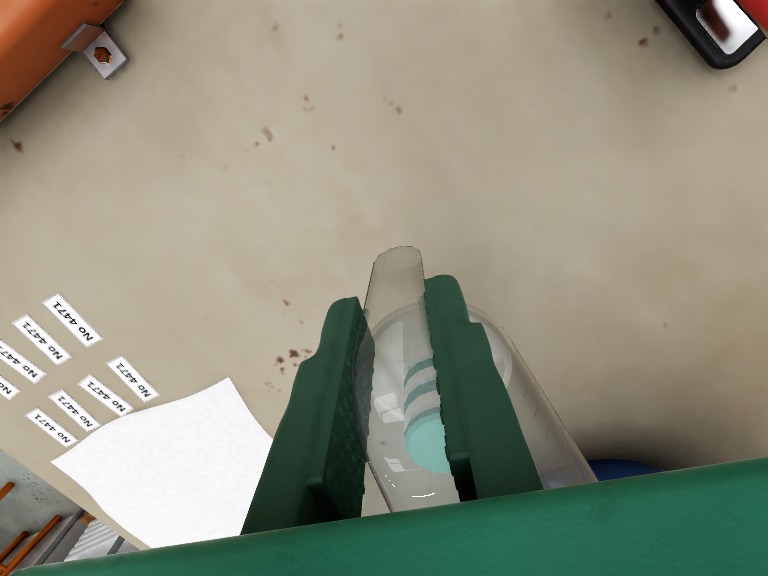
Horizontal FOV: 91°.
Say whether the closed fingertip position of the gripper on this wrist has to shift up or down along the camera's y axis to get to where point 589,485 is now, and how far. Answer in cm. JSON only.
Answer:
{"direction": "down", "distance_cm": 2.0}

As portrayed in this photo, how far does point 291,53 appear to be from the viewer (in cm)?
23.0

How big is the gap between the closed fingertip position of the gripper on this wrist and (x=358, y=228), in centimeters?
13.9

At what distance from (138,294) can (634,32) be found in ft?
1.268

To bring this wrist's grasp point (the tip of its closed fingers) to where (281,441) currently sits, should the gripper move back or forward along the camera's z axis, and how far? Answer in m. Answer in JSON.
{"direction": "back", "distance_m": 0.068}

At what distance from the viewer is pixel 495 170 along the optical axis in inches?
9.99

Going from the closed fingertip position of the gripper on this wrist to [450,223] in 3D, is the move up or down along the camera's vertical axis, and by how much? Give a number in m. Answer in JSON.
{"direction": "up", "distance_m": 0.048}

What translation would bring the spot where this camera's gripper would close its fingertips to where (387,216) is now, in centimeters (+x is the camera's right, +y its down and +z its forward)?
(-0.3, -5.3, 12.4)

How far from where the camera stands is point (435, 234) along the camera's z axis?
0.275 m

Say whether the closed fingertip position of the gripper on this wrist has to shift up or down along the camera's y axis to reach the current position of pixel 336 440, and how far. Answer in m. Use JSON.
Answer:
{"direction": "down", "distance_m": 0.029}

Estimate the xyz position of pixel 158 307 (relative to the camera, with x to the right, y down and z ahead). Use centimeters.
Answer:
(-18.6, 1.6, 31.2)

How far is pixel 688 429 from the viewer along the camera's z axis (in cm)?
34.2

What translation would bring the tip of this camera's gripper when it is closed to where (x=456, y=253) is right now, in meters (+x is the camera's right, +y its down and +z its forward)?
(0.048, -0.028, 0.134)

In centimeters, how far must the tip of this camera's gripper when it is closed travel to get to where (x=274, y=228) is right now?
16.4

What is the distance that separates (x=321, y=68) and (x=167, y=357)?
0.879 feet

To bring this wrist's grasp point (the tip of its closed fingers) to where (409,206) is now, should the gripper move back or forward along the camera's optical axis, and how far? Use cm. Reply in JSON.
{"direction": "forward", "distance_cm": 12.1}

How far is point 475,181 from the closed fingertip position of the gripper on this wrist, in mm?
146

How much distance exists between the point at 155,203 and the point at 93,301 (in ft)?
0.361

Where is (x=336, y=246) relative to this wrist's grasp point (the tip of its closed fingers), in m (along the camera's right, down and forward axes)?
(-0.041, -0.033, 0.136)

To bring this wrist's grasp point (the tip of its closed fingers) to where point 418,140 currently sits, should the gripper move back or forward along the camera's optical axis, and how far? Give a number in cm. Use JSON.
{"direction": "forward", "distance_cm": 10.2}
